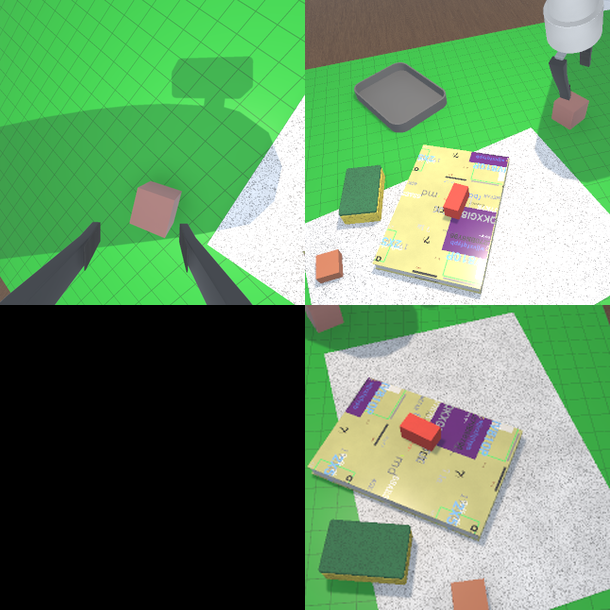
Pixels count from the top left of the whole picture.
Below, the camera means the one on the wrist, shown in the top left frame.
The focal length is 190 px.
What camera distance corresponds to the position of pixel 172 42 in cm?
23.5

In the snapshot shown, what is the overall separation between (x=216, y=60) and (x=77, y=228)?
0.302 meters

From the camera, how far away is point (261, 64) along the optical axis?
20.4 cm

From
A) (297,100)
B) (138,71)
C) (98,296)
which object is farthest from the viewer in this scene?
(98,296)

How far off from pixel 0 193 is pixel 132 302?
0.297 meters

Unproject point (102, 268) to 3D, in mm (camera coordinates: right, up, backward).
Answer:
(-74, -171, -278)

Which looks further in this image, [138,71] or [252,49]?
[138,71]

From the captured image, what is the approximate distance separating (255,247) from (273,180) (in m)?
0.078

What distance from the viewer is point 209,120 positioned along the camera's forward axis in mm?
223

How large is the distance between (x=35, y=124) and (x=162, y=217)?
26.2cm

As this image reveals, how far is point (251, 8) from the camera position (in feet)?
0.676

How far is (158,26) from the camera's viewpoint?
24.0 cm

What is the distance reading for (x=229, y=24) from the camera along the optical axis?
21.3 centimetres

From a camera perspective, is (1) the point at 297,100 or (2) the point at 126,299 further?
(2) the point at 126,299

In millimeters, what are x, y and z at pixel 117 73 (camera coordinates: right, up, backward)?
(-49, 110, -261)

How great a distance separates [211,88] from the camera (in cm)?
22.2

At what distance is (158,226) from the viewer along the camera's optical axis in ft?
0.665
